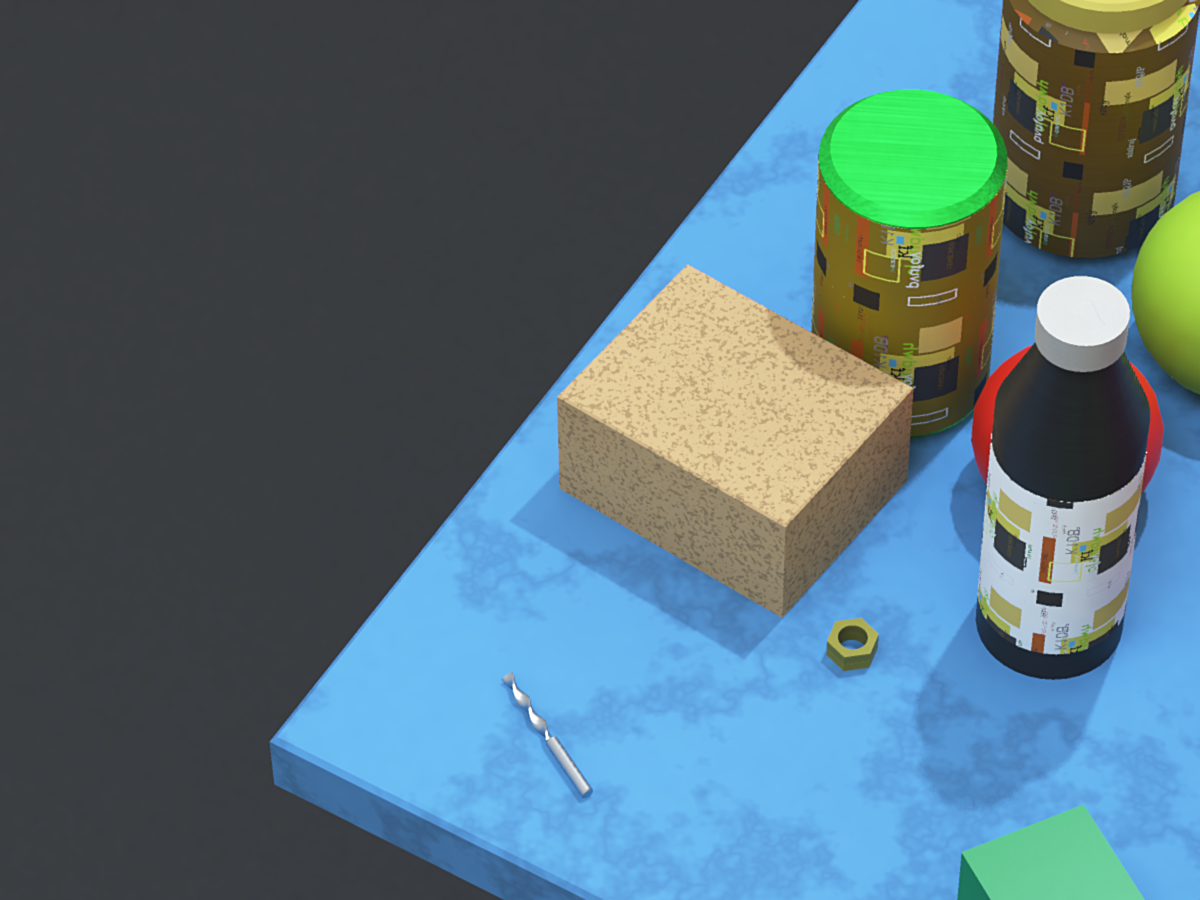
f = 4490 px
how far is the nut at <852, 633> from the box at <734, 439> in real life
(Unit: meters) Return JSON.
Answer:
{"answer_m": 0.08}
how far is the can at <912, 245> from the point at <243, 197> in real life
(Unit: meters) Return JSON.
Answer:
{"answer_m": 1.25}
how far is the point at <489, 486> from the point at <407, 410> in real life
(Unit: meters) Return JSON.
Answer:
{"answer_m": 1.03}
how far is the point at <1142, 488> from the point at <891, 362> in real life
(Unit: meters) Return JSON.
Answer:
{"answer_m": 0.10}
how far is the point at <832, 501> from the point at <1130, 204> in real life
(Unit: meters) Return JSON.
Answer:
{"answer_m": 0.19}
